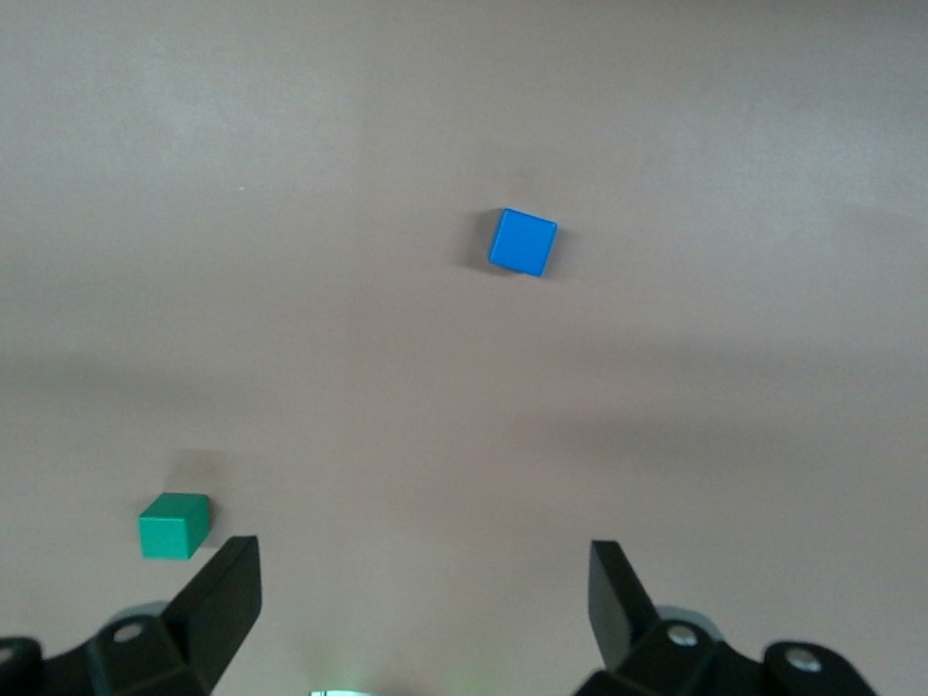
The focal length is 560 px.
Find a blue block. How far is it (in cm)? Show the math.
Position in the image: (524, 239)
Edge pixels: (496, 234), (550, 251)
Span in pixels = √((550 - 496)² + (251 - 234)²) = 57 px
Actual span ≈ 5.0 cm
Distance from the camera = focal length × actual span / span in pixels = 560 × 5.0 / 57 = 49.1 cm
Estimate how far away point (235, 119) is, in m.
0.512
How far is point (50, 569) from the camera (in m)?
0.627
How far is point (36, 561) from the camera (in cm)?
62.4
